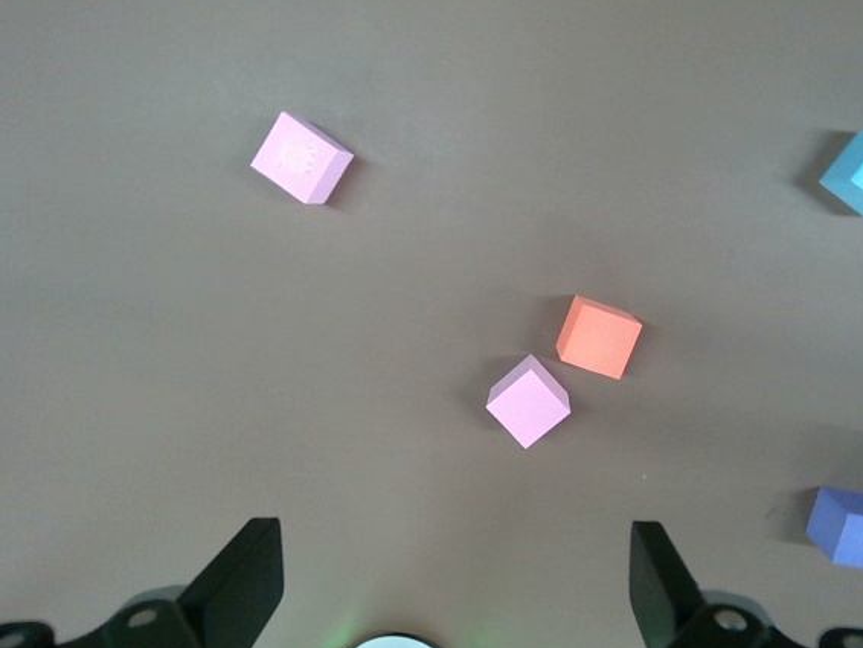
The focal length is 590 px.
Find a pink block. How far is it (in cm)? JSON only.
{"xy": [299, 157], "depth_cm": 55.0}
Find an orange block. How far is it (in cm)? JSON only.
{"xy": [598, 339], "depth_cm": 57.4}
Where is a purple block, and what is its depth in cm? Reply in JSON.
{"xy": [851, 526], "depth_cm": 60.6}
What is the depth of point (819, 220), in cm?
60.3
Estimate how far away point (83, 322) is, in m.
0.654
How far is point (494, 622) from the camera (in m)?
0.714
